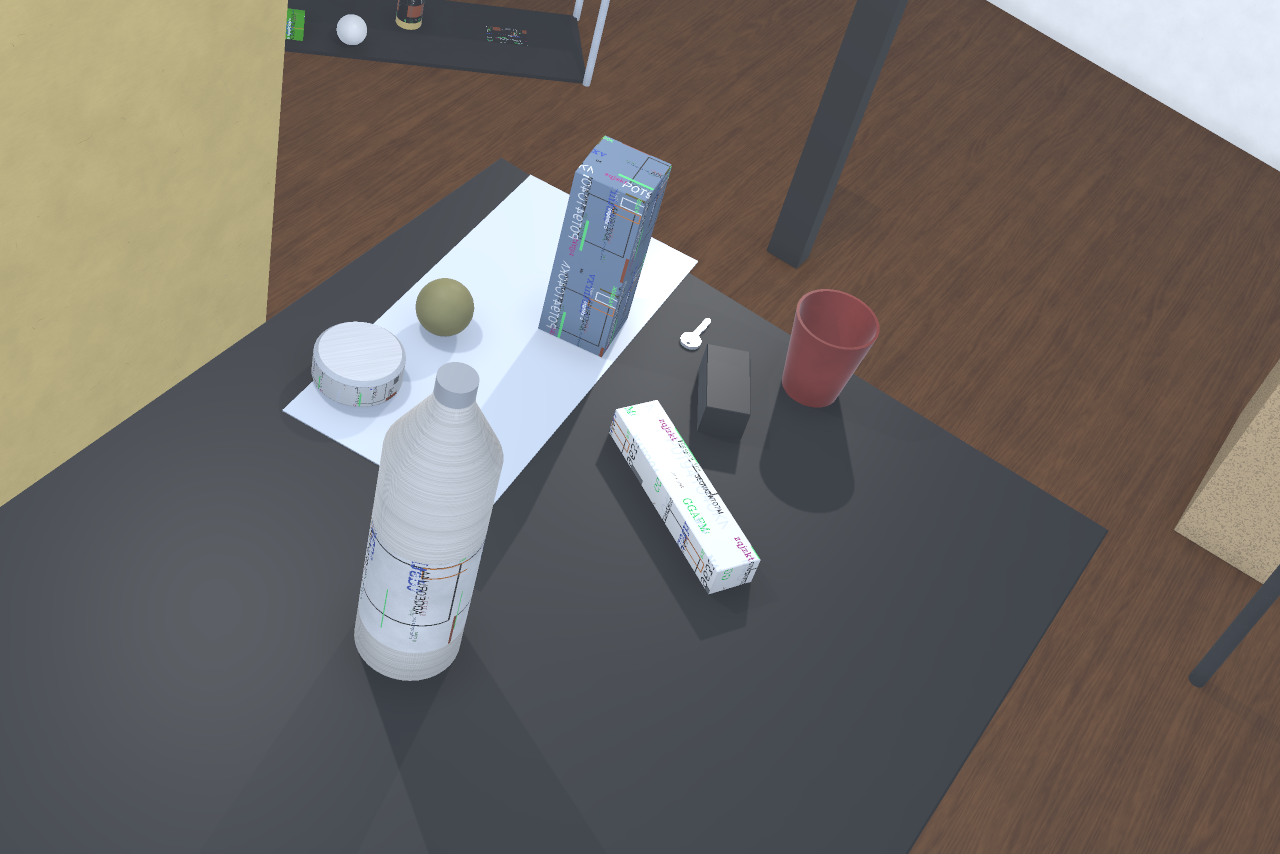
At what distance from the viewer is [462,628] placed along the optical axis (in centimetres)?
130.8

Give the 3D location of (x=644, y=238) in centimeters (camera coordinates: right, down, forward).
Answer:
(0.4, -18.0, 154.7)

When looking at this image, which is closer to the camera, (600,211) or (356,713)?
(356,713)

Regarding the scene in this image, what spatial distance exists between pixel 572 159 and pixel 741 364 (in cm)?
165.1

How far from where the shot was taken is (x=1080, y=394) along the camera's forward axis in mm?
3020

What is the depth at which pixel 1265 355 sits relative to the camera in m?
3.224

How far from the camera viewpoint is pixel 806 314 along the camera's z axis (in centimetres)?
161.8

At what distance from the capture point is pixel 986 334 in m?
3.079

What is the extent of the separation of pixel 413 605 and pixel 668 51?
245.7cm

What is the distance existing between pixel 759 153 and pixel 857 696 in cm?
207.2

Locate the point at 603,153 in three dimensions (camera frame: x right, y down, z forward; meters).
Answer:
(-0.034, -0.254, 1.504)

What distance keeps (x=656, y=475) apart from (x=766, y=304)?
155.9 centimetres

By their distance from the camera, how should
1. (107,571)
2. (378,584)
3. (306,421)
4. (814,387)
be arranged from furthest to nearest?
(814,387) → (306,421) → (107,571) → (378,584)

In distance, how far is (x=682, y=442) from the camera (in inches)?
59.57

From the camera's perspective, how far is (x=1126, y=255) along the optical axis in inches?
131.95

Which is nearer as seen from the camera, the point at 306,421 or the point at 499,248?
the point at 306,421

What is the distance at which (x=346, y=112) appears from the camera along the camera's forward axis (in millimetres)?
3113
